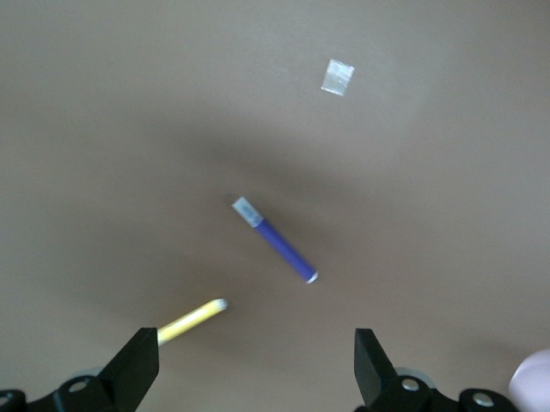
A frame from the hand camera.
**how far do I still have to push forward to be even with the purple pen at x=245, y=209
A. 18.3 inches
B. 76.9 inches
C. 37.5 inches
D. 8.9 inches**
D

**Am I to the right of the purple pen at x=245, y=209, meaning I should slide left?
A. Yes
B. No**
A

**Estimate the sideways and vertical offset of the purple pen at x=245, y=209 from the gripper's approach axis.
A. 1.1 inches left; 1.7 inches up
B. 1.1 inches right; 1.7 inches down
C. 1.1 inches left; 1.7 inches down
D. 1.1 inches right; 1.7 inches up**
A

